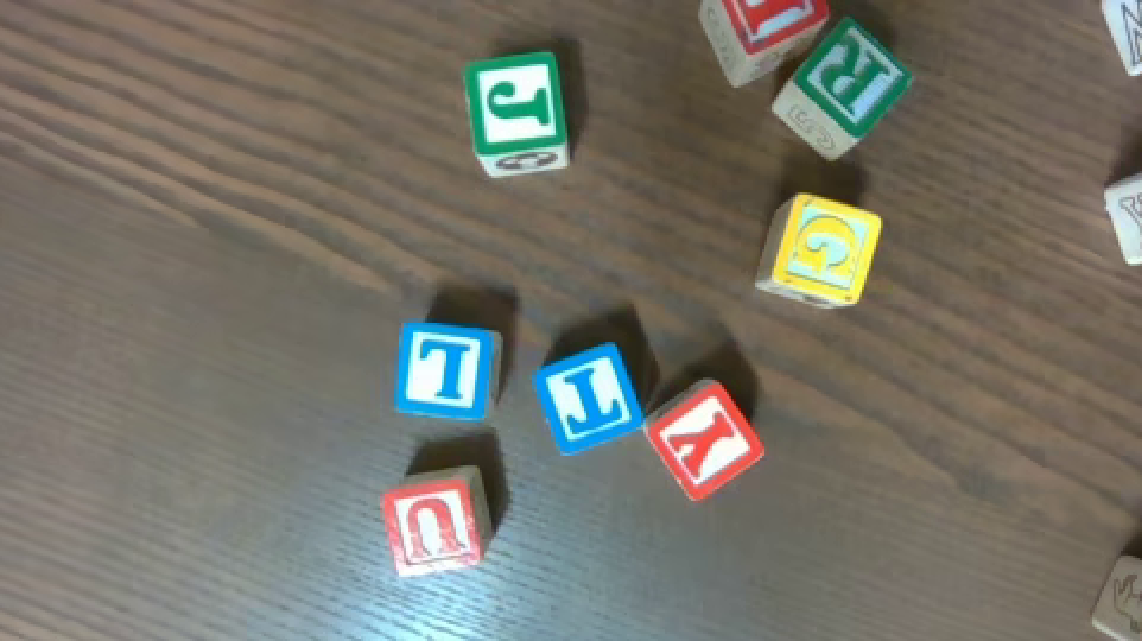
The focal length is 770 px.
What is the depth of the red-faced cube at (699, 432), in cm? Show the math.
Real size: about 3.2 cm
Opposite edges: (676, 400), (731, 478)
Apparent size = sqrt((731 - 676)^2 + (478 - 400)^2) = 95 px
Distance = focal length * real size / apparent size = 770 * 3.2 / 95 = 25.9 cm
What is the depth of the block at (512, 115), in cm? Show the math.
Real size: about 3.1 cm
Opposite edges: (470, 122), (564, 108)
Apparent size = sqrt((564 - 470)^2 + (122 - 108)^2) = 95 px
Distance = focal length * real size / apparent size = 770 * 3.1 / 95 = 25.1 cm
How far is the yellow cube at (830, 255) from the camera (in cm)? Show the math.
Real size: about 3.4 cm
Opposite edges: (770, 237), (870, 267)
Apparent size = sqrt((870 - 770)^2 + (267 - 237)^2) = 104 px
Distance = focal length * real size / apparent size = 770 * 3.4 / 104 = 25.2 cm
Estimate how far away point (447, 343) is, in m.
0.255
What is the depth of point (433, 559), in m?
0.264
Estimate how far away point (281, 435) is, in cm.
28.9
